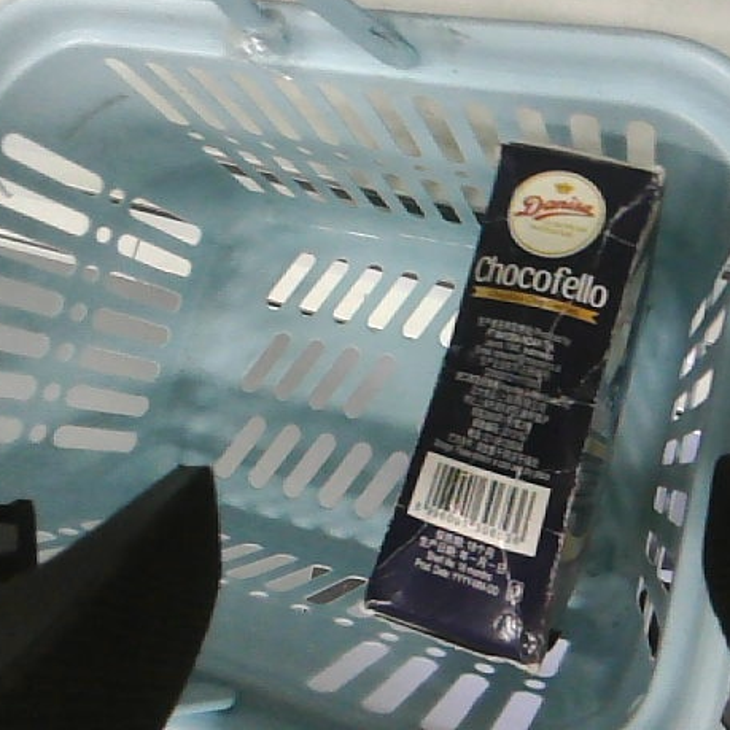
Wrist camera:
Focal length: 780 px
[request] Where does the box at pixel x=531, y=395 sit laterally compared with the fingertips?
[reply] right by 1.7 cm
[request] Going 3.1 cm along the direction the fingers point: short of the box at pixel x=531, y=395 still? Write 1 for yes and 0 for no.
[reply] 1
